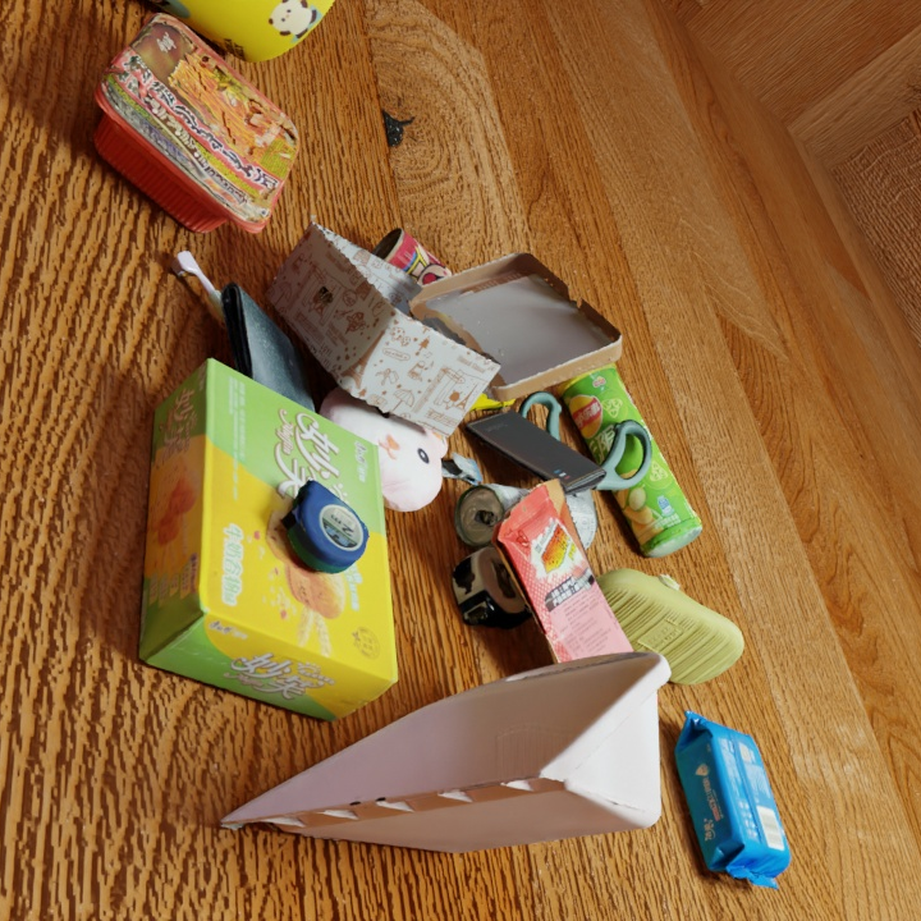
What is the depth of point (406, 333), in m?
0.943
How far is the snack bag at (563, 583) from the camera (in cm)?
99.1
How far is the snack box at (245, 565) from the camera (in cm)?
79.3
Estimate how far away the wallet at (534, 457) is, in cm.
113.8
